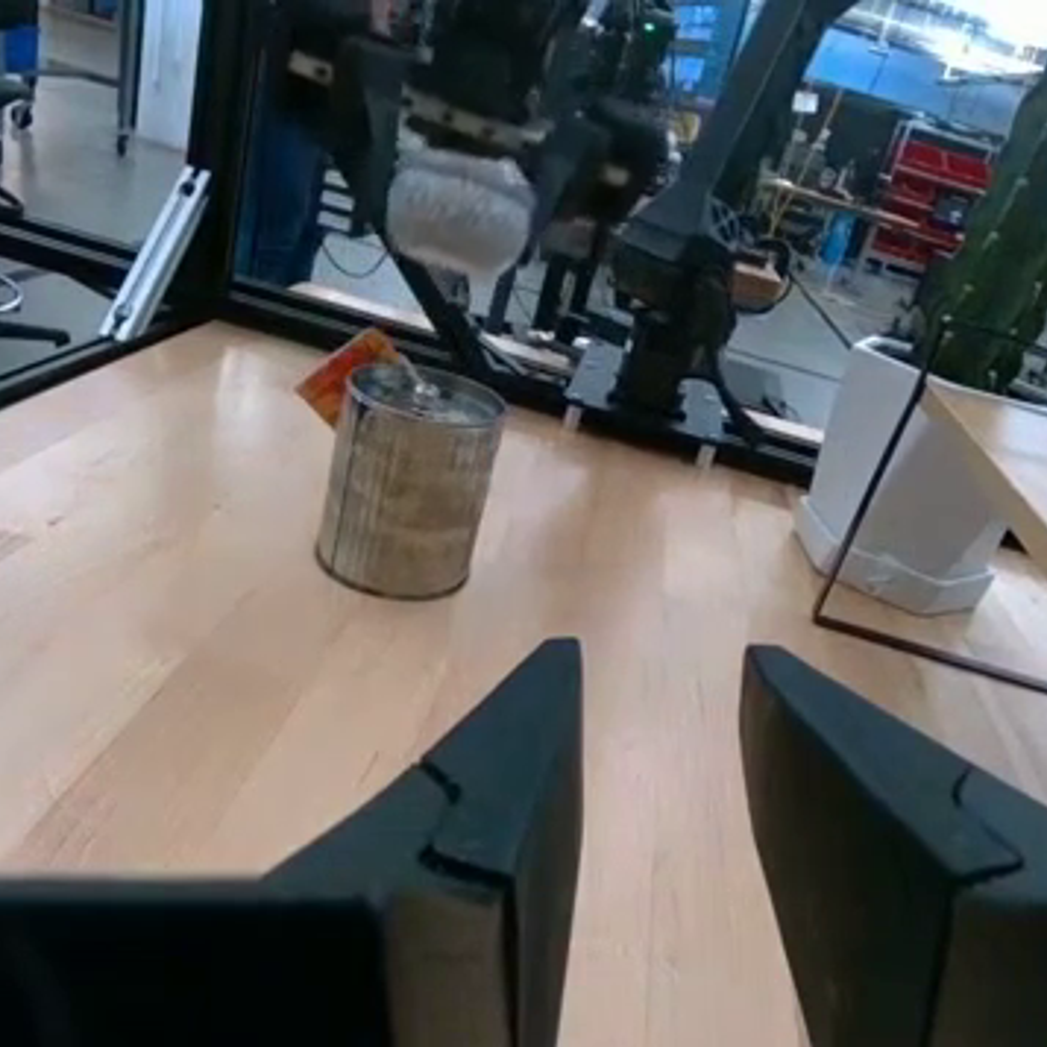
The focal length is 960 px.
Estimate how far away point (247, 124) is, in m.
0.690
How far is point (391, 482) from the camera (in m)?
0.425
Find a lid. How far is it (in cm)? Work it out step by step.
Pixel: (420, 394)
Opposite edges: (353, 378), (502, 410)
Size in the image = √((502 - 353)² + (410 - 378)²) = 152 px
Actual size ≈ 7.2 cm
Depth = focal length · actual size / size in the image = 960 · 7.2 / 152 = 45.5 cm
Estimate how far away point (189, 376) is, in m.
0.621
